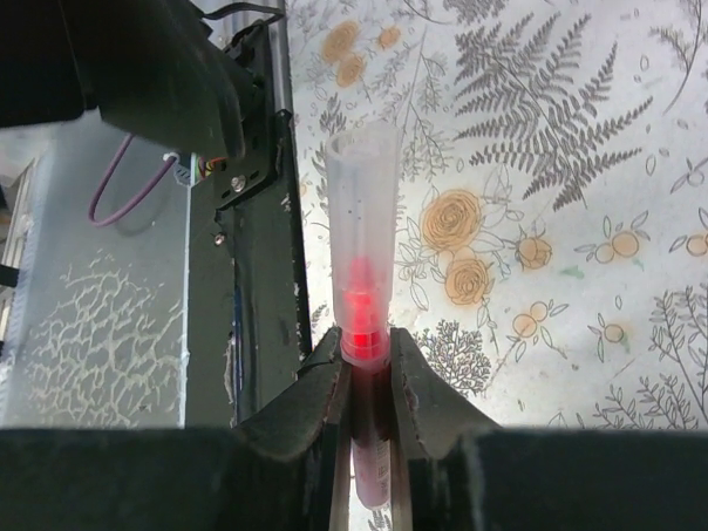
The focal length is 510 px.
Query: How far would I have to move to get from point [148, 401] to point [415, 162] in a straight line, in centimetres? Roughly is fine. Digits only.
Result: 29
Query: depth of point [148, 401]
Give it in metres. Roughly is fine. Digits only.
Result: 0.43
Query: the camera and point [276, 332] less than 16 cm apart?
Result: Nope
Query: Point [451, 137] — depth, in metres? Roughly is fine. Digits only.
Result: 0.32
